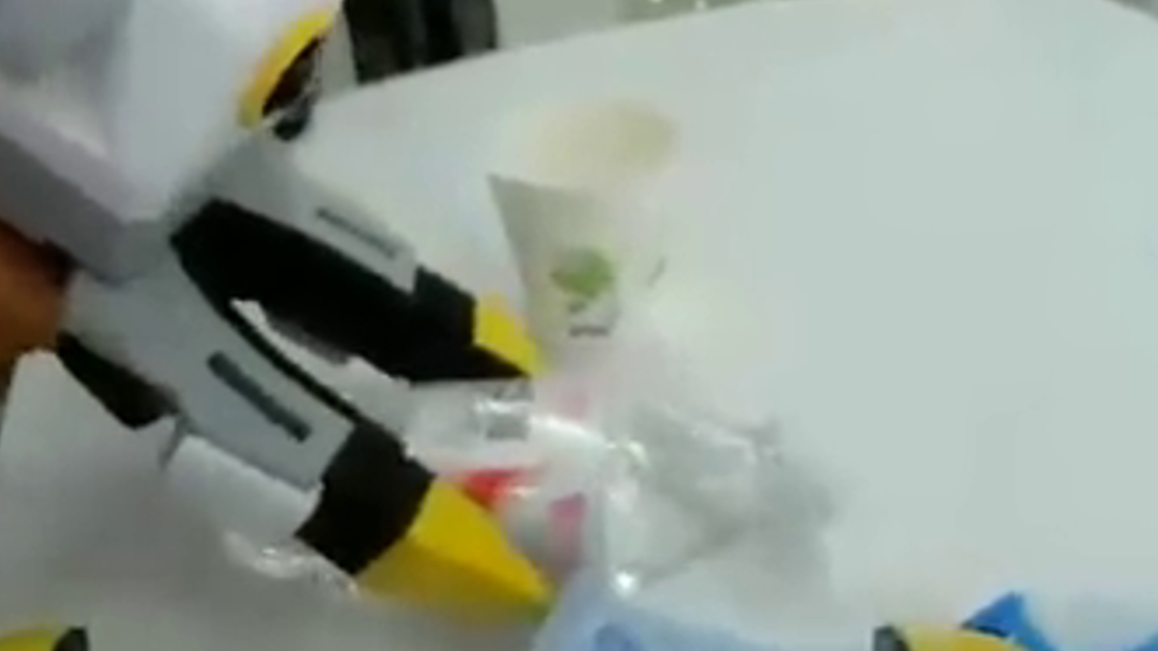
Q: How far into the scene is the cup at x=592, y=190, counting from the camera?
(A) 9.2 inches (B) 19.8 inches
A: A
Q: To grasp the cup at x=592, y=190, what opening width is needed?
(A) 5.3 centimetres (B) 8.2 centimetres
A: A
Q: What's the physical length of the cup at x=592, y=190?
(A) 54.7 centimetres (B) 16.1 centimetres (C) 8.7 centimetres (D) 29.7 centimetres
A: C
